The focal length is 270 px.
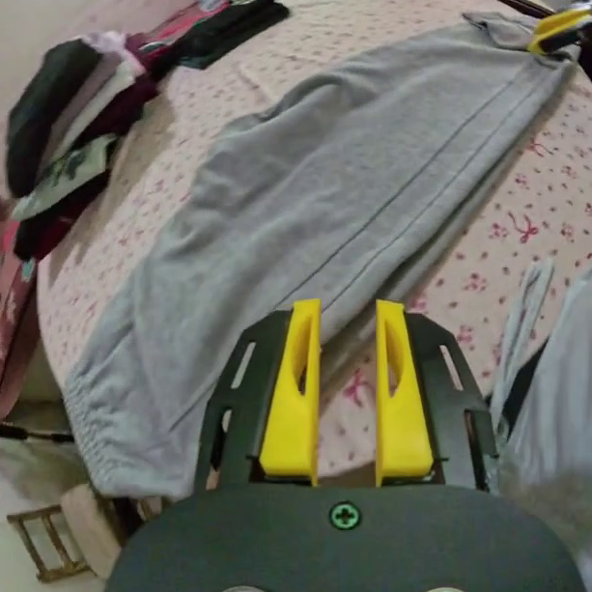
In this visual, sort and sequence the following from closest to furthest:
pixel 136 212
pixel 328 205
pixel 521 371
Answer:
pixel 521 371, pixel 328 205, pixel 136 212

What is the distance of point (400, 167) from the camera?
317mm

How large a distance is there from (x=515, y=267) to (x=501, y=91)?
0.327 meters

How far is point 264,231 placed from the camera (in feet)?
1.161

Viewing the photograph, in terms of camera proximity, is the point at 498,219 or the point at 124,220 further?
the point at 124,220

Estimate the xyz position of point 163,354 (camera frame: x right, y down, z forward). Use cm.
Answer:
(-17.8, 7.5, 34.0)

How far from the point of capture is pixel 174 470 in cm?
31.0

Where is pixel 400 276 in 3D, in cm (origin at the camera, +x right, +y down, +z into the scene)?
(11.2, -2.2, 27.9)

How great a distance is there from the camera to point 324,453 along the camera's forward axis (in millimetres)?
279

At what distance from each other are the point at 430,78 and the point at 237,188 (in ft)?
1.230

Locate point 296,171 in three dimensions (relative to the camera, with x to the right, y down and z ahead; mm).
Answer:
(-4, -176, 367)

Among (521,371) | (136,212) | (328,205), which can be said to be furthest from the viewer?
(136,212)

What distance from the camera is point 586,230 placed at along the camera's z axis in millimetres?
214

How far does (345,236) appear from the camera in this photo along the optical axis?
30.5cm

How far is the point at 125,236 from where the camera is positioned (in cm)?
53.4

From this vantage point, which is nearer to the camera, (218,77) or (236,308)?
(236,308)

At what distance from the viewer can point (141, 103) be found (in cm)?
64.0

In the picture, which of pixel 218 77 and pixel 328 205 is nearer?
pixel 328 205

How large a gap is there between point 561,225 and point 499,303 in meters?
0.152

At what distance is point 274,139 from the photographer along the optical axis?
15.62 inches

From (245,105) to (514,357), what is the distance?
65.1cm

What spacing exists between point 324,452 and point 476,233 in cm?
31.9

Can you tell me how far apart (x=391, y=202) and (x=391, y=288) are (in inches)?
4.30
